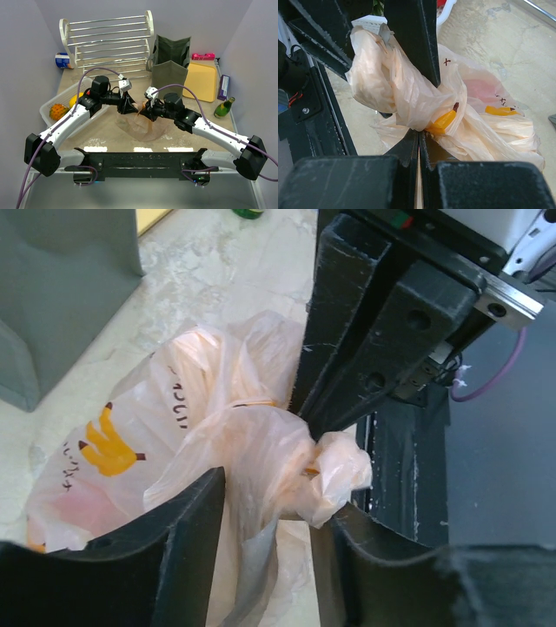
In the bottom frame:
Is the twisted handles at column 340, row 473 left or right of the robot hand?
right
